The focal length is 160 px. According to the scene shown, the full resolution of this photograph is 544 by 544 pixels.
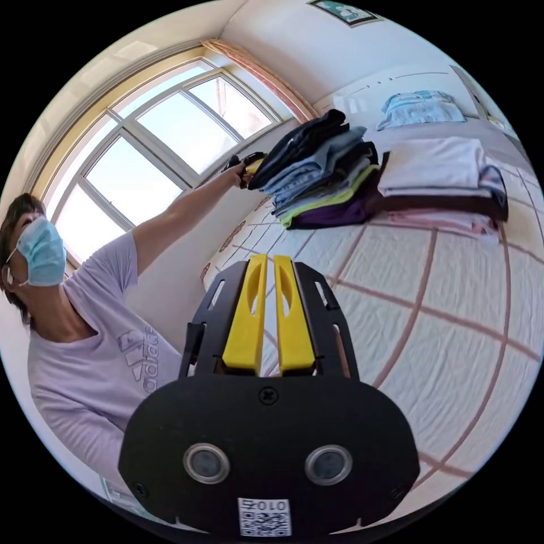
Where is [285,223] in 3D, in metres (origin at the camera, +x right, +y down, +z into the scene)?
(0.063, -0.241, 0.679)

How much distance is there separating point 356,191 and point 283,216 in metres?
0.34

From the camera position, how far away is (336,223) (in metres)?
0.50

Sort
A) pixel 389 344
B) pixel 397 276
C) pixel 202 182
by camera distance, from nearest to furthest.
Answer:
pixel 389 344 < pixel 397 276 < pixel 202 182

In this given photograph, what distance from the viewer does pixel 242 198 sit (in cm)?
135.3

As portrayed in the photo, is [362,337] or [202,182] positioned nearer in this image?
[362,337]

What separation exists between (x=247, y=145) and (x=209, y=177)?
1.795ft

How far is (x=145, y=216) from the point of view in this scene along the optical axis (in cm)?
118.0

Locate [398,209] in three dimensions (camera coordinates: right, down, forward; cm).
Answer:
(31.2, -16.6, 29.4)

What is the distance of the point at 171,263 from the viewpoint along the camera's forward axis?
1.26 m

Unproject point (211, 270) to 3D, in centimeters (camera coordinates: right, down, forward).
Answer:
(-45.4, -5.6, 116.3)

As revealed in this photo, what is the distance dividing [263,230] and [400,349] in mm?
875

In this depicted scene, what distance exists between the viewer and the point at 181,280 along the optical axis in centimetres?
133.3

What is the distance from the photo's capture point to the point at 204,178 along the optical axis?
48.48 inches

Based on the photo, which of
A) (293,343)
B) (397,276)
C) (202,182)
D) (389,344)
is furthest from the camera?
(202,182)

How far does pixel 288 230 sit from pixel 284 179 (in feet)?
0.88

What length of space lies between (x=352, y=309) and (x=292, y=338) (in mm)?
289

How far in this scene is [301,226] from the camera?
0.64 metres

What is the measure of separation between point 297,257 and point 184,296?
1274 millimetres

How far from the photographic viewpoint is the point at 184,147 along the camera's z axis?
1110 millimetres

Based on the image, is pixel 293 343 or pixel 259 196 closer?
pixel 293 343

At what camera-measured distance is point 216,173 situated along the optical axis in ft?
4.09

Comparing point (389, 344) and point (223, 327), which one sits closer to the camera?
point (223, 327)
